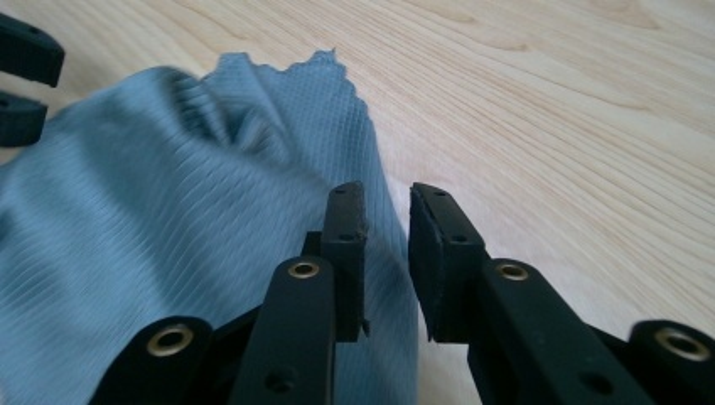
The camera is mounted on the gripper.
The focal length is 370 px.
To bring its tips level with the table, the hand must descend 3.2 centimeters.
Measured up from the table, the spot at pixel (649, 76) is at 0.0 centimeters.
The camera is 13.4 centimeters above the table.
